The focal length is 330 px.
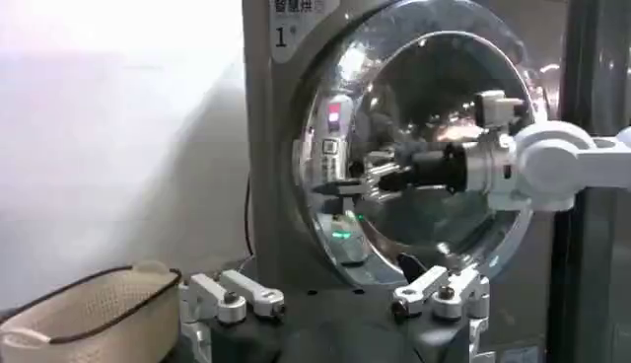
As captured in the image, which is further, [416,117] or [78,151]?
[78,151]

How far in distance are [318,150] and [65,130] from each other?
105.9cm

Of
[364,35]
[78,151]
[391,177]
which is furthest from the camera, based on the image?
[78,151]

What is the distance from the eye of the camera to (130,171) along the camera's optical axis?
47.01 inches

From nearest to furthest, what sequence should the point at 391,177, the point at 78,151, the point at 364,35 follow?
the point at 391,177 → the point at 364,35 → the point at 78,151

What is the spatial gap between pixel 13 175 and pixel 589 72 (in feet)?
5.644

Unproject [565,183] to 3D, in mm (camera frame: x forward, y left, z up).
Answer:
(387, -298, 2)

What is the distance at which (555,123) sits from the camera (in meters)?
0.402

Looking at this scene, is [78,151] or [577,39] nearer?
[577,39]

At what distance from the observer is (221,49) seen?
1.200 metres

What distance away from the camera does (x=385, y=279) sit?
0.605 m

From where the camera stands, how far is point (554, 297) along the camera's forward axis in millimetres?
789

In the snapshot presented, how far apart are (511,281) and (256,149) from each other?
0.644m

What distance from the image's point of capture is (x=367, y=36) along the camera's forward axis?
1.840ft

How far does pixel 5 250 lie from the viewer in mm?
1149

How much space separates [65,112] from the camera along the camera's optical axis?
3.679ft

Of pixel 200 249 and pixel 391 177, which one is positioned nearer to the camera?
pixel 391 177

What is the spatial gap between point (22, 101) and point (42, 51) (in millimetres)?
180

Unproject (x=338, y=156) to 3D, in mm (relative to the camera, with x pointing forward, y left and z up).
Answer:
(554, -38, 50)

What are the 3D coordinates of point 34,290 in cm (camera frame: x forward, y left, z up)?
(118.5, 103.5, -38.4)

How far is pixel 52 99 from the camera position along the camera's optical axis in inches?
43.61

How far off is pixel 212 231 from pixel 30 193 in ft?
2.077

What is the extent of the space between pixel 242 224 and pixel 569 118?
1100mm
